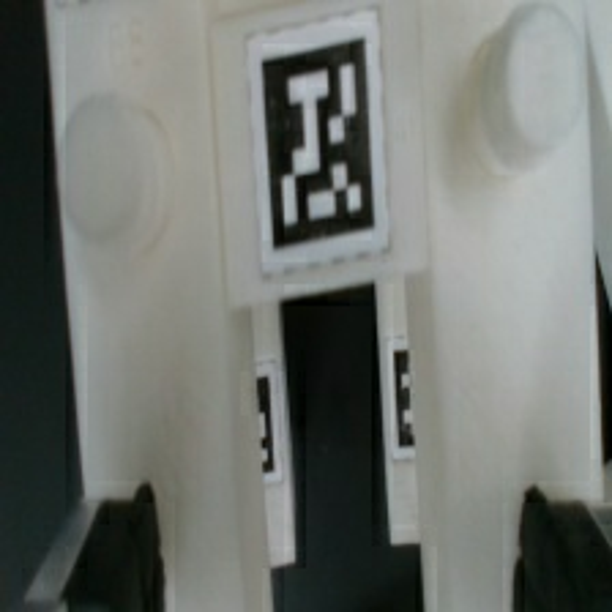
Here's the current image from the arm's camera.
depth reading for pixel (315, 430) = 7.6 inches
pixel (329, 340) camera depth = 7.4 inches
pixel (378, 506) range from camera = 7.7 inches
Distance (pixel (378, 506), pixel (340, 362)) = 1.7 inches
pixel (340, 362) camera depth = 7.4 inches
